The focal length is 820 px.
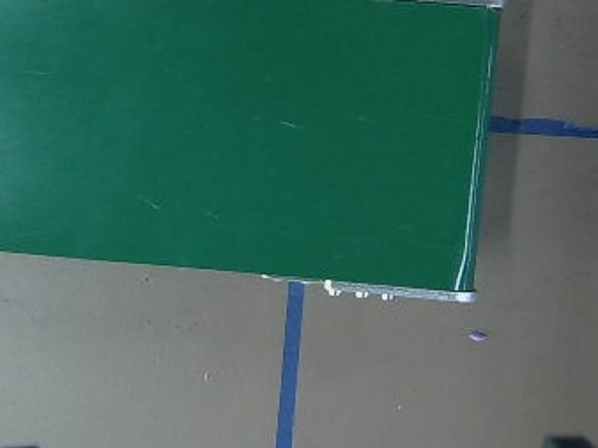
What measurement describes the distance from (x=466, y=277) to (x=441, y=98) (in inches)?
3.81

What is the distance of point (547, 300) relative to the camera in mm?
528

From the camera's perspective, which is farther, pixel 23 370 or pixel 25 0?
pixel 23 370

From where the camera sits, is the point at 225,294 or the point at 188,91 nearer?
the point at 188,91

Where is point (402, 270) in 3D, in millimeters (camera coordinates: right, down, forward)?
(55, 24, 445)

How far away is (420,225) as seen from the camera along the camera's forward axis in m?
0.443

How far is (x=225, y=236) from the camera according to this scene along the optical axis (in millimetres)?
435

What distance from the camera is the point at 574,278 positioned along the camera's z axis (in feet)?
1.728

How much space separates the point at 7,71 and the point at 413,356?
0.298m

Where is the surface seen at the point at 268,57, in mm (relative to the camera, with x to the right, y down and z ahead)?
(-16, -87, 423)

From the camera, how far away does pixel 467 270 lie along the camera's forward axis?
1.479ft

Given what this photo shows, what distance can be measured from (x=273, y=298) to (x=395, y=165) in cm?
13.0

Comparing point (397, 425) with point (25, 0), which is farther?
point (397, 425)

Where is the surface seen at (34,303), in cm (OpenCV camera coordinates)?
(-16.6, 5.0, 50.8)

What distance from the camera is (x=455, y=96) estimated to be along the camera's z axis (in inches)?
17.05

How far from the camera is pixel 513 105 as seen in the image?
1.664 ft

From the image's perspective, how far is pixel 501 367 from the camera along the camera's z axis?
53.3 centimetres

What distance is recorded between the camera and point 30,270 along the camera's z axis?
1.655 ft

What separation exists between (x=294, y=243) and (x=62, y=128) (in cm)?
13.7

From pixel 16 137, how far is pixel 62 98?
3.2cm

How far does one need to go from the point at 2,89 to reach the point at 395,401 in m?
0.304
